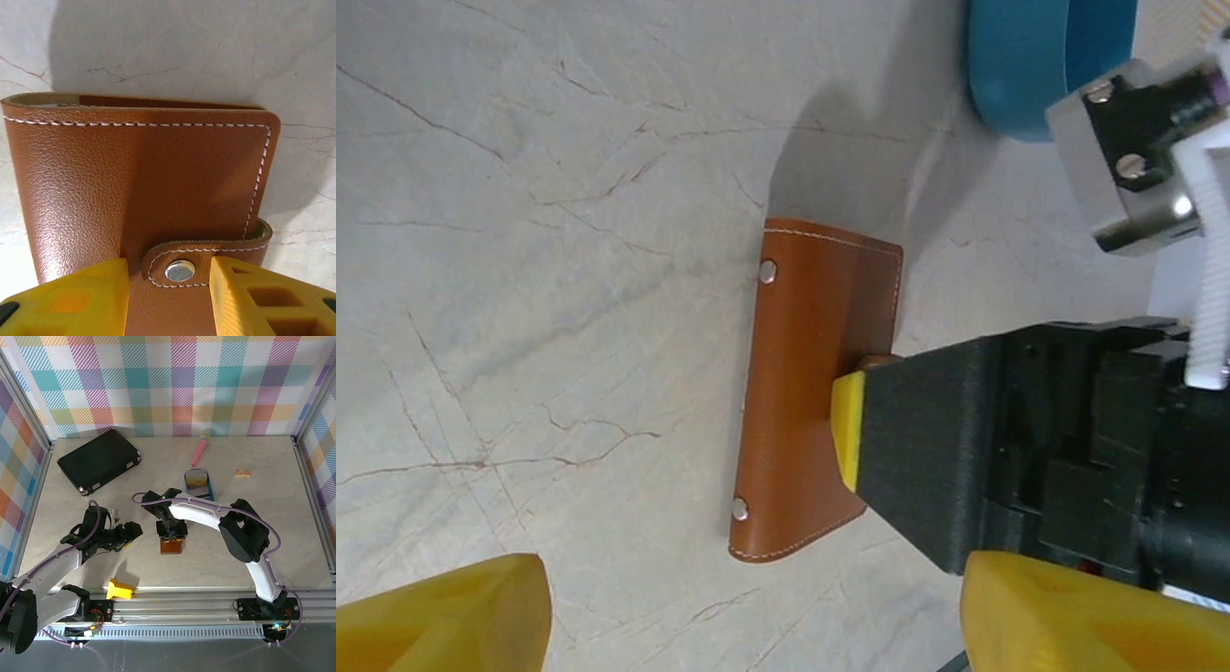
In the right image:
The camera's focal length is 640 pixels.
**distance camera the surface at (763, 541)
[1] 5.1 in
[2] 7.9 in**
[2] 7.9 in

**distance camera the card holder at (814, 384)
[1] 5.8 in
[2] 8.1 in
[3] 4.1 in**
[2] 8.1 in

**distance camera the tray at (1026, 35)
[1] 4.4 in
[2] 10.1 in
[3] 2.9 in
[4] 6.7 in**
[2] 10.1 in

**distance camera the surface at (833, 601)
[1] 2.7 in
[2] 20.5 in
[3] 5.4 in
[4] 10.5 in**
[4] 10.5 in

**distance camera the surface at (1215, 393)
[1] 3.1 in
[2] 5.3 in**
[2] 5.3 in

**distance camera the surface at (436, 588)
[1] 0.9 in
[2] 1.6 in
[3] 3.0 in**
[3] 3.0 in

